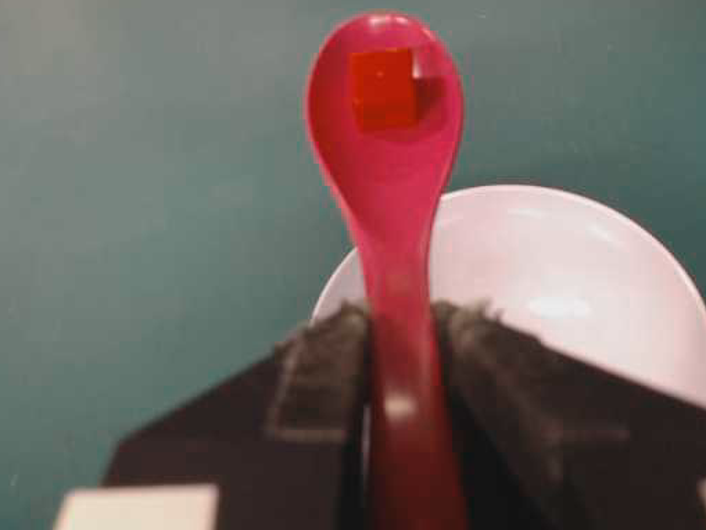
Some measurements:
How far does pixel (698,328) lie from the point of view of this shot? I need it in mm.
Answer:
Roughly 331 mm from the viewpoint.
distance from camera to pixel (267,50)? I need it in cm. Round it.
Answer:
I'd say 51 cm.
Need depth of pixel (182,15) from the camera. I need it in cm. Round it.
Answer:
Roughly 53 cm.
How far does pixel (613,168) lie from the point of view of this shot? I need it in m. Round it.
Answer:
Close to 0.44 m.
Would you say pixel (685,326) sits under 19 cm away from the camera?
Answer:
No
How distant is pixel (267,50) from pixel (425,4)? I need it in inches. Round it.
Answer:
Somewhere around 4 in.
